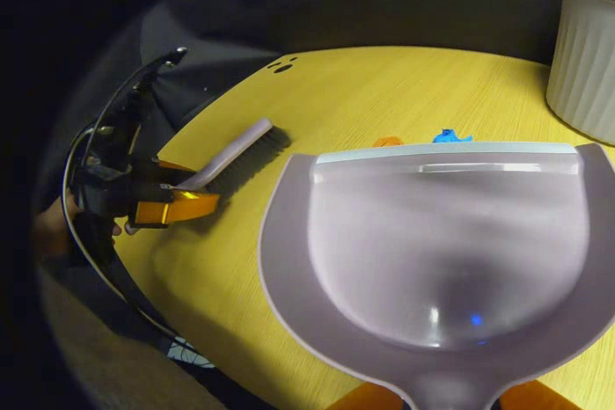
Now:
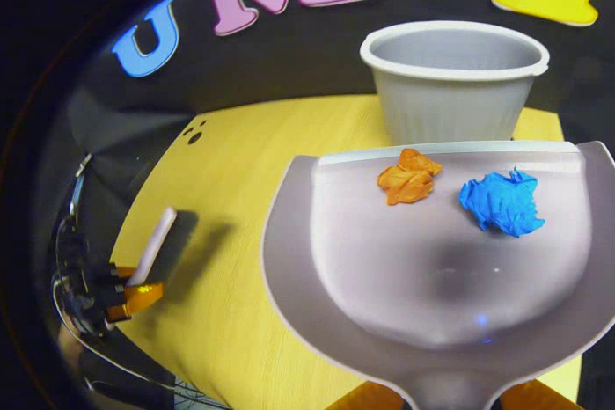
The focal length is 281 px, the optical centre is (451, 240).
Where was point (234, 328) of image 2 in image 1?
hidden
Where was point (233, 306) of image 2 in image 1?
hidden
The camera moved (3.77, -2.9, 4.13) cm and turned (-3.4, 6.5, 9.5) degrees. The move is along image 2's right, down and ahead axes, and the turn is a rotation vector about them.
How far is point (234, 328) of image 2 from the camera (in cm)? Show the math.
In image 1: hidden, so can't triangulate
Estimated depth ~ 31.2 cm
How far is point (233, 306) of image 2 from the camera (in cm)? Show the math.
In image 1: hidden, so can't triangulate
Estimated depth ~ 32.4 cm
